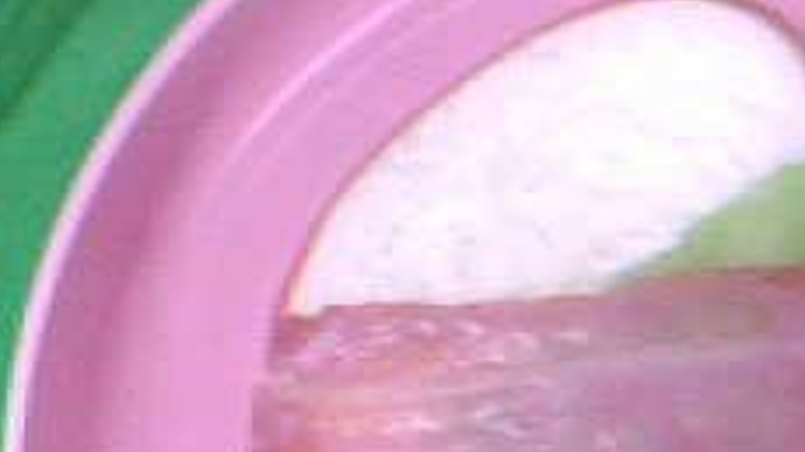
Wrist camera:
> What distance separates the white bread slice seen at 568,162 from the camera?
25.1 centimetres, roughly.
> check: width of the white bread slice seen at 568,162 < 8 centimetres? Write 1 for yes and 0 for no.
1
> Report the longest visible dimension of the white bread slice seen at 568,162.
That's around 7.7 centimetres.
